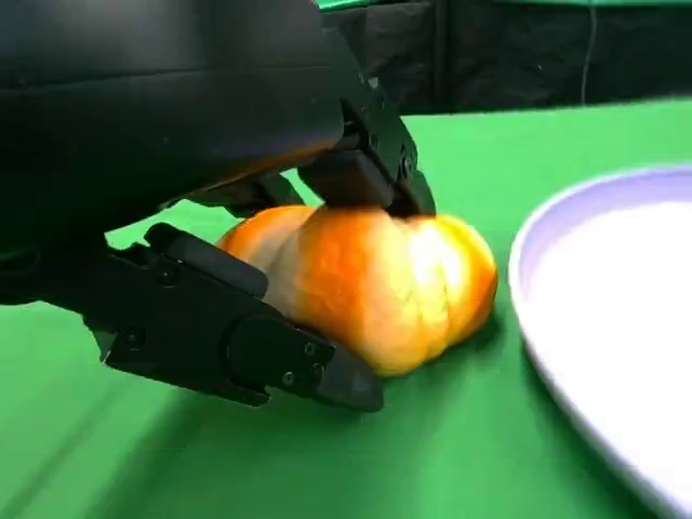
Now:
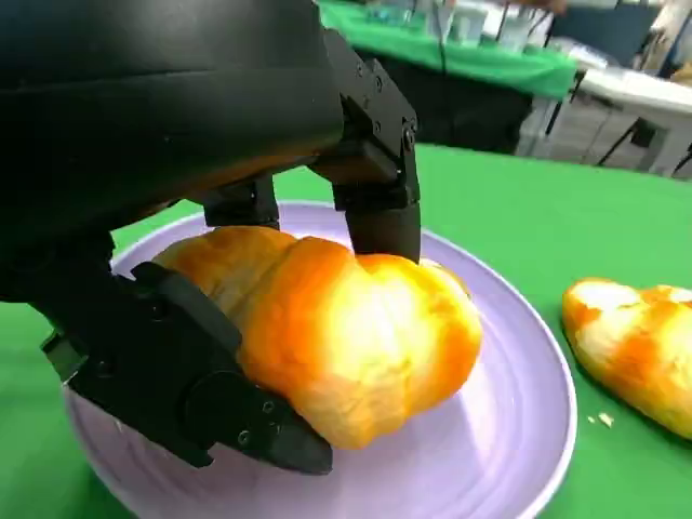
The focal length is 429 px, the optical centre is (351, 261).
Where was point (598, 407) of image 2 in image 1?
out of view
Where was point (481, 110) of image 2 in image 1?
out of view
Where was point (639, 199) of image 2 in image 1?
out of view
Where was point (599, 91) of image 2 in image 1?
out of view
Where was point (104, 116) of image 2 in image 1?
on the gripper
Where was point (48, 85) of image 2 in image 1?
on the gripper
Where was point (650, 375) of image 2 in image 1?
out of view
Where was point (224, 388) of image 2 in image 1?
on the gripper
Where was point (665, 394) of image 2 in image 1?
out of view
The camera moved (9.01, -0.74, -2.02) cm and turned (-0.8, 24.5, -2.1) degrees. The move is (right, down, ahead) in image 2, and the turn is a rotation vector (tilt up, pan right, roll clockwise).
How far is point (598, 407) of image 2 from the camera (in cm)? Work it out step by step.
Same point in image 1: out of view, so can't triangulate
Depth by eye ≈ 19.1 cm
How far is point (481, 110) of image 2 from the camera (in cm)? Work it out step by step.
Same point in image 1: out of view, so can't triangulate
Depth by eye ≈ 83.9 cm
